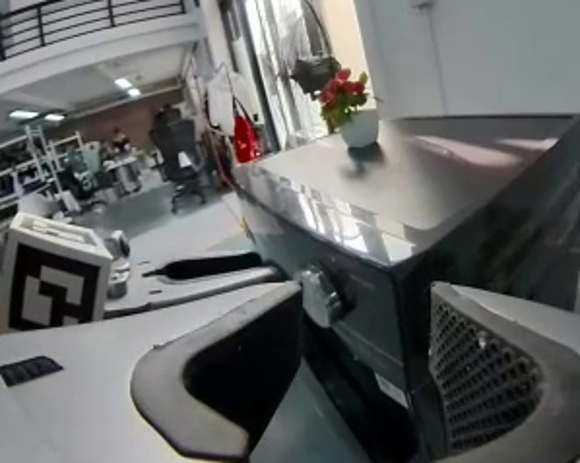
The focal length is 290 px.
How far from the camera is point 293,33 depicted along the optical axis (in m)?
2.144

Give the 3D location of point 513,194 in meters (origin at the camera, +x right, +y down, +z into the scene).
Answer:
(0.218, -0.025, 0.239)

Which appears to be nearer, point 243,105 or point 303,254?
point 303,254

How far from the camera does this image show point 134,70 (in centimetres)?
482.2

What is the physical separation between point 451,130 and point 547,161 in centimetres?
24.6

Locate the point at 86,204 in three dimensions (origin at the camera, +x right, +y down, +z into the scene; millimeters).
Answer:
(-3569, -287, 4919)

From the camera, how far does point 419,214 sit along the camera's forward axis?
255 mm

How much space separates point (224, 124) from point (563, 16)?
3.539 m

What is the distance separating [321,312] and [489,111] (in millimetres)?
845

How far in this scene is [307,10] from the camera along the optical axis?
180.3cm

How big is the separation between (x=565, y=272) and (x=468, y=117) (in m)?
0.382

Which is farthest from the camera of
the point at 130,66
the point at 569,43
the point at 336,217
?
the point at 130,66

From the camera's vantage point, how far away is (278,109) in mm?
3234

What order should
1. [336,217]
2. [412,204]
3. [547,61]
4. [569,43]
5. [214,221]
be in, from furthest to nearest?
[214,221], [547,61], [569,43], [336,217], [412,204]

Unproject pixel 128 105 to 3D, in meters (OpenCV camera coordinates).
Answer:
(-3.250, -2.239, 5.254)

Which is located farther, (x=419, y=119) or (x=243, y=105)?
(x=243, y=105)

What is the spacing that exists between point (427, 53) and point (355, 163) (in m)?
0.716

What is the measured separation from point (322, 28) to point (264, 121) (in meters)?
2.020

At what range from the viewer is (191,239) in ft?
8.783

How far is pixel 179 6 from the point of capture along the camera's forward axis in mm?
4013

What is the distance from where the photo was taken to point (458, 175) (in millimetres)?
298

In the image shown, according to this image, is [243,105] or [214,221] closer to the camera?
[214,221]

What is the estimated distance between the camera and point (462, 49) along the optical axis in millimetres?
690
